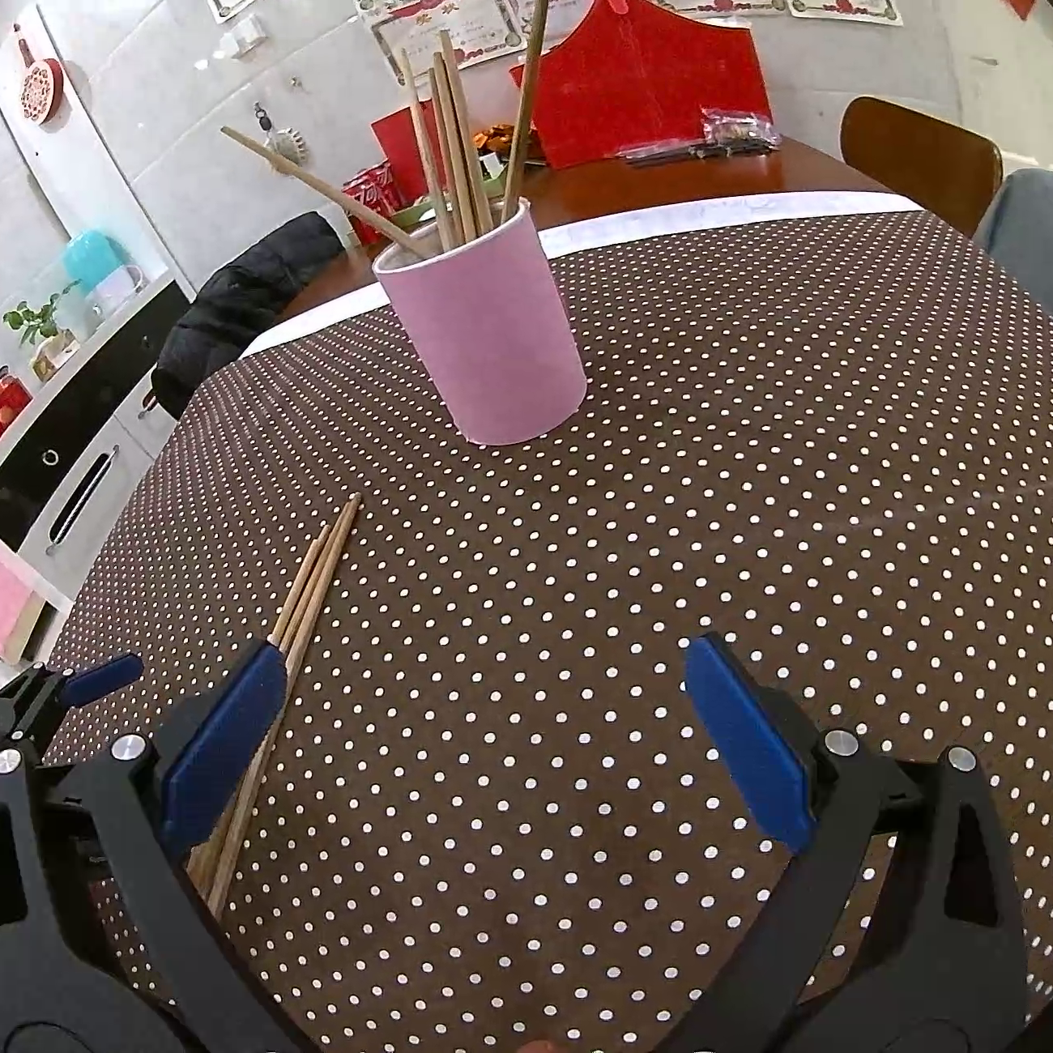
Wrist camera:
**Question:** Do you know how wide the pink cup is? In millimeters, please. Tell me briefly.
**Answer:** The physical width of the pink cup comes out to 77 millimeters.

